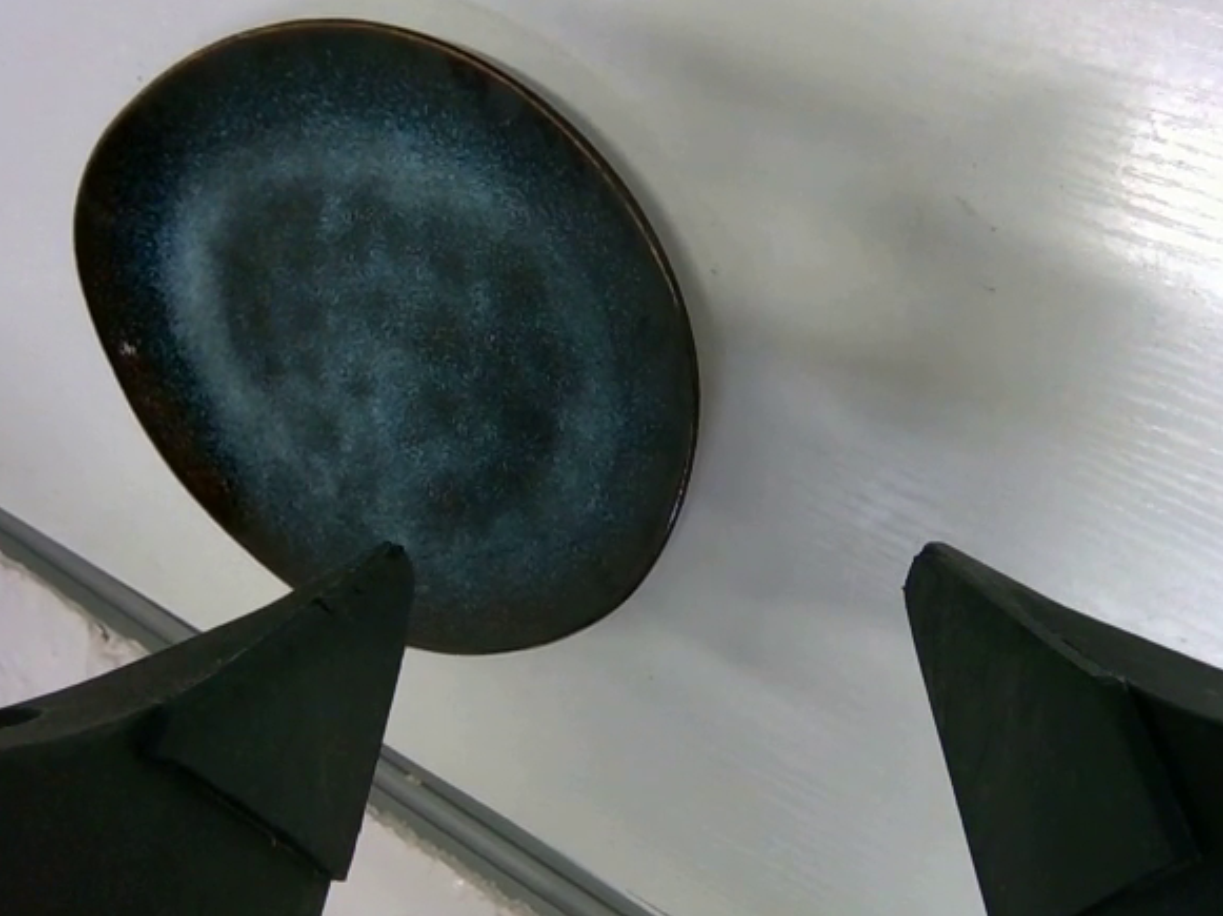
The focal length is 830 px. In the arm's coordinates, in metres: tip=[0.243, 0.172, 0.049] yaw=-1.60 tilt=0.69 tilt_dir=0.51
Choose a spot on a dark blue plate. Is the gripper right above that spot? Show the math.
Dark blue plate: pixel (390, 314)
Where the gripper would land: (761, 462)
Offset right in the image: about -0.102 m
Offset up in the image: about 0.033 m
Image right, in the arm's axes = (cos(yaw), sin(yaw)) = (cos(-1.60), sin(-1.60)) = (-0.029, -1.000)
Image up, in the arm's axes = (-sin(yaw), cos(yaw)) = (1.000, -0.029)
Move = offset right * image right + offset up * image up = -0.102 * (-0.029, -1.000) + 0.033 * (1.000, -0.029) = (0.036, 0.101) m
Goal = tip + move = (0.243, 0.172) + (0.036, 0.101) = (0.279, 0.273) m
Length of the move = sqrt(0.036^2 + 0.101^2) = 0.107 m
Lined up (within 0.02 m)? 0.107 >= 0.02, so no
